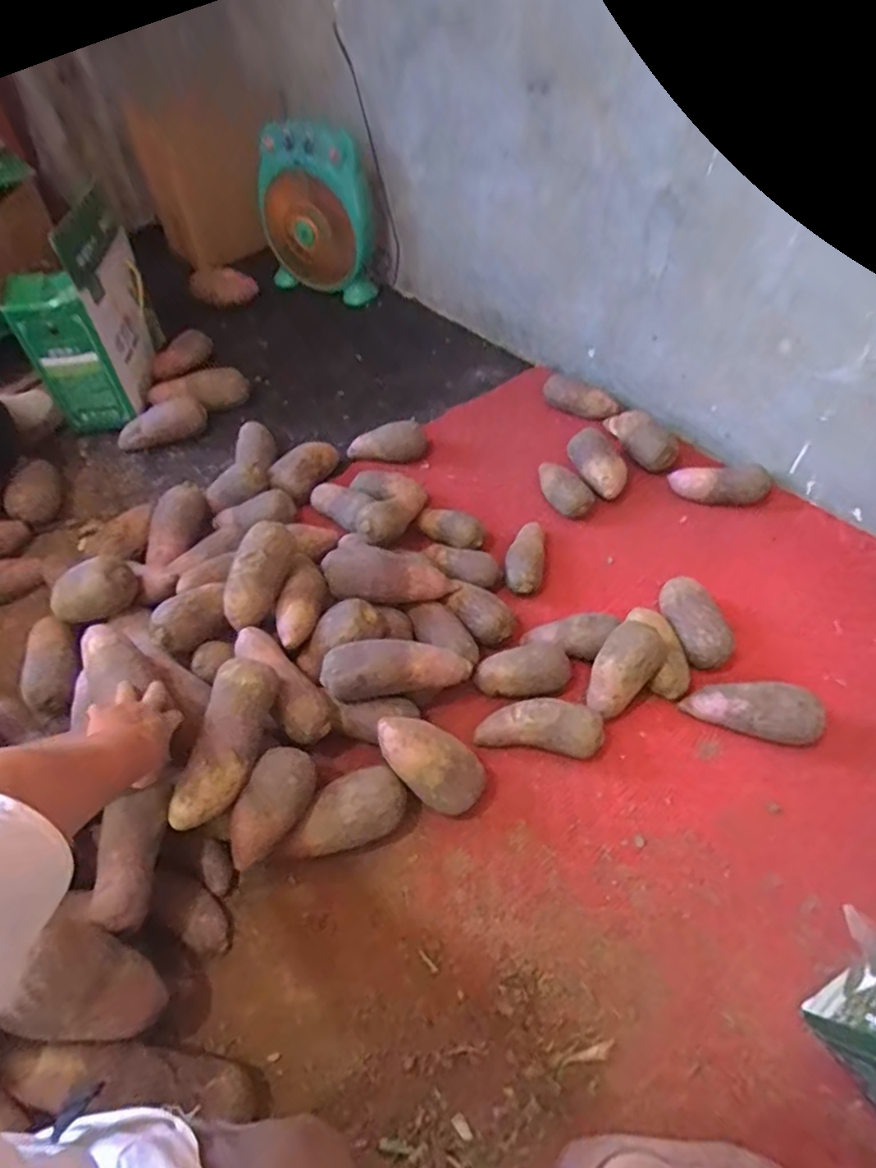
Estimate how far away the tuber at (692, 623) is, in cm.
92.9
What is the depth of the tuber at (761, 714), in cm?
84.4
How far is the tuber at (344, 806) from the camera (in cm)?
76.2
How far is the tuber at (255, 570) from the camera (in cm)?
84.9
